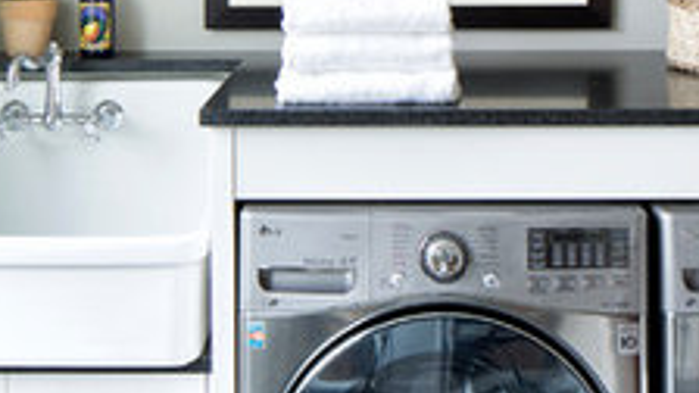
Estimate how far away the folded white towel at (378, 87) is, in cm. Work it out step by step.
Endpoints: (275, 90), (459, 85)
Real span ≈ 28.0 cm
Span in pixels = √((459 − 275)² + (90 − 85)²) = 184 px
Focal length ≈ 1210 px
Depth = focal length × real span ÷ span in pixels = 1210 × 28.0 ÷ 184 = 184.1 cm
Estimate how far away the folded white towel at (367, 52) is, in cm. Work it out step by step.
Endpoints: (280, 56), (454, 50)
Real span ≈ 26.5 cm
Span in pixels = √((454 − 280)² + (56 − 50)²) = 174 px
Depth = focal length × real span ÷ span in pixels = 1210 × 26.5 ÷ 174 = 184.3 cm
